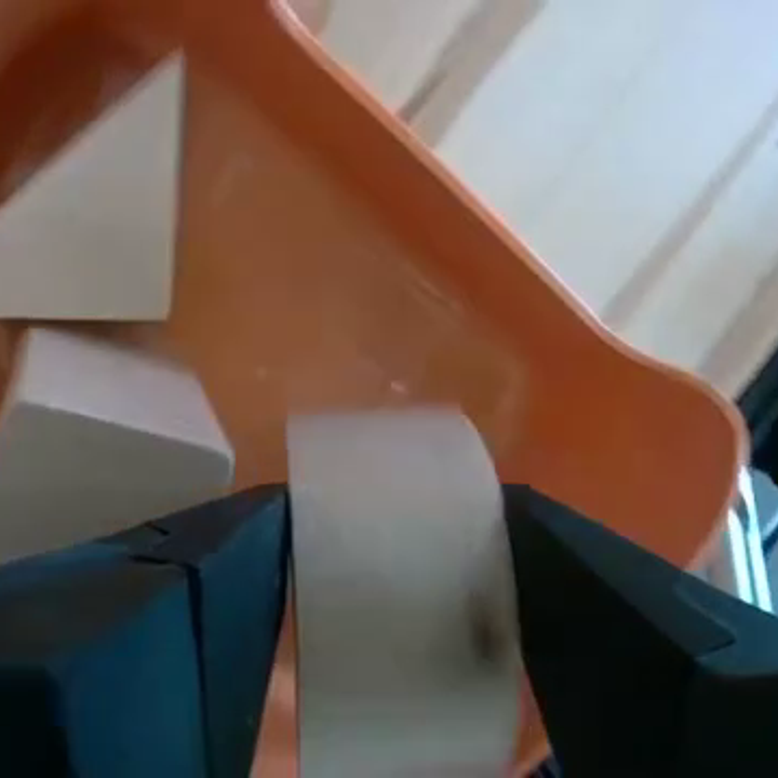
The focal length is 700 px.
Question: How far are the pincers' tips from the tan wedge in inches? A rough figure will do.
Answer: around 3 in

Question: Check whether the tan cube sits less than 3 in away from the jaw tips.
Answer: yes

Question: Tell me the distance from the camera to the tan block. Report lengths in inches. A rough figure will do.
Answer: around 4 in

